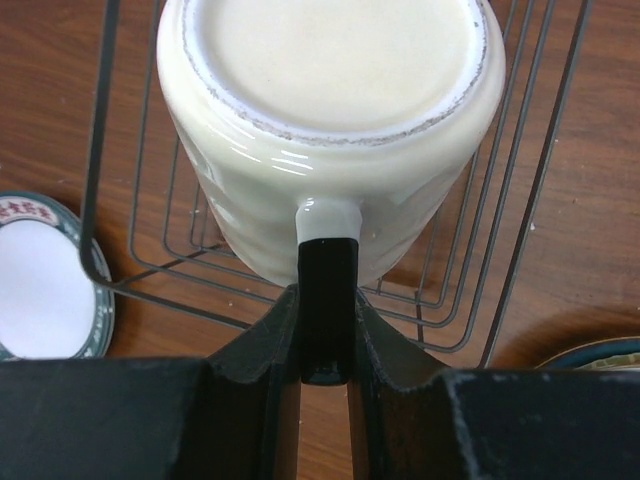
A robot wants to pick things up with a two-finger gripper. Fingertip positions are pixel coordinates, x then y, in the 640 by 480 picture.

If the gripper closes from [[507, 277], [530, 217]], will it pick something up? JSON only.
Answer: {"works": false, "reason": "too_narrow"}

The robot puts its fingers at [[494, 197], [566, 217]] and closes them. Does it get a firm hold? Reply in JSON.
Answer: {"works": true}

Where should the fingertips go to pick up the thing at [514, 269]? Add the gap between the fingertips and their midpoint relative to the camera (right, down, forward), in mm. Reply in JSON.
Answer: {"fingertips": [[510, 195], [552, 207]], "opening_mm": 30, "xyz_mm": [147, -33, 282]}

